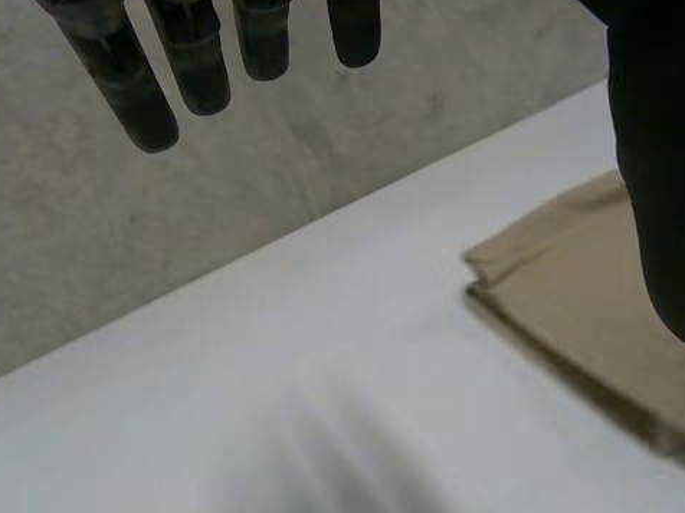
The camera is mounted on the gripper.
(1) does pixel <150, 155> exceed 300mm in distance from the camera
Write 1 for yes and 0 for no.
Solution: 1
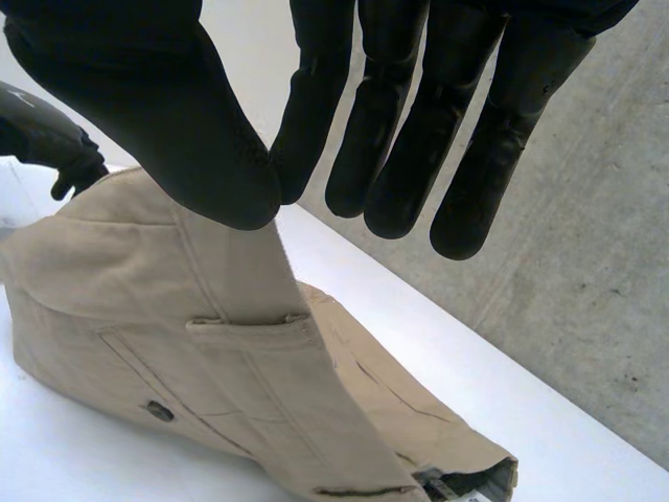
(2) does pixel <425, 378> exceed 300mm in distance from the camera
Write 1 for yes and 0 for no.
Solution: 1
